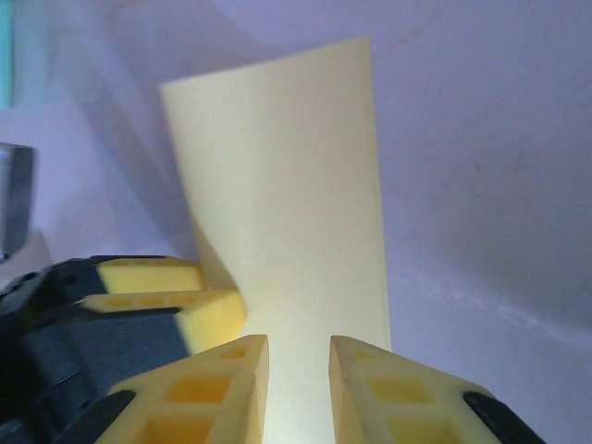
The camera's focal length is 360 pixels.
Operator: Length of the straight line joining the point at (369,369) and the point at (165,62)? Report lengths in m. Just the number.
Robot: 0.162
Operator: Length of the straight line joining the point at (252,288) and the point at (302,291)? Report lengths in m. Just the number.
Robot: 0.036
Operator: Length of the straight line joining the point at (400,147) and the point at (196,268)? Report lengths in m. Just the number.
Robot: 0.138
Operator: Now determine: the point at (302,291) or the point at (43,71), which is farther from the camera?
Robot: point at (43,71)
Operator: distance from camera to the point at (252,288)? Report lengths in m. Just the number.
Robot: 0.181
